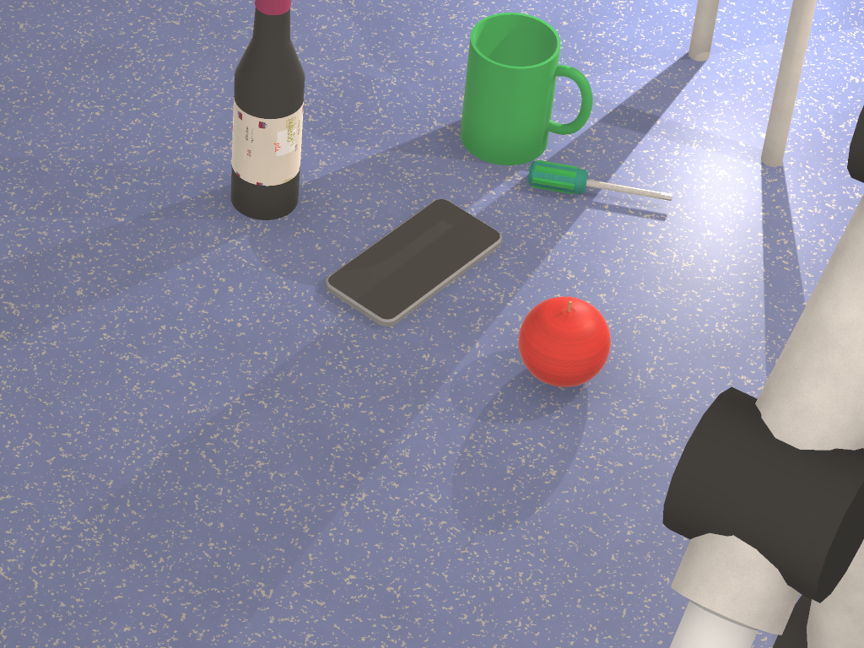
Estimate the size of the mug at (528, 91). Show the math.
True size ≈ 13.2 cm
Edge pixels: (521, 163), (536, 17)
Size in the image = √((536 − 521)² + (163 − 17)²) = 147 px
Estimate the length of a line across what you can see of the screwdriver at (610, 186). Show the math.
True size ≈ 12.8 cm
Edge pixels: (529, 172), (670, 197)
Size in the image = √((670 − 529)² + (197 − 172)²) = 143 px
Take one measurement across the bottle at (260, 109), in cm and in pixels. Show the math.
True size ≈ 5.8 cm
Edge pixels: (234, 108), (302, 111)
Size in the image = √((302 − 234)² + (111 − 108)²) = 68 px
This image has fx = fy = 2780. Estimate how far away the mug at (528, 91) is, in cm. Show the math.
Depth = focal length × true size ÷ size in the image = 2780 × 13.2 ÷ 147 = 249.6 cm
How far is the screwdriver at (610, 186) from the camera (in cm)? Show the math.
Depth = focal length × true size ÷ size in the image = 2780 × 12.8 ÷ 143 = 248.8 cm
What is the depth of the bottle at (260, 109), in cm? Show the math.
Depth = focal length × true size ÷ size in the image = 2780 × 5.8 ÷ 68 = 237.1 cm
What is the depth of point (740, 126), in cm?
258.6
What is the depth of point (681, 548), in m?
2.20
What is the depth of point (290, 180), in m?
2.42
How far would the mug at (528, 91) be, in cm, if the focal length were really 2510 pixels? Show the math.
Depth = focal length × true size ÷ size in the image = 2510 × 13.2 ÷ 147 = 225.4 cm
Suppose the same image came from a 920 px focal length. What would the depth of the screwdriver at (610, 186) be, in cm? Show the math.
Depth = focal length × true size ÷ size in the image = 920 × 12.8 ÷ 143 = 82.3 cm
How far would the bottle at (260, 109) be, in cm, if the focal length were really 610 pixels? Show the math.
Depth = focal length × true size ÷ size in the image = 610 × 5.8 ÷ 68 = 52.0 cm
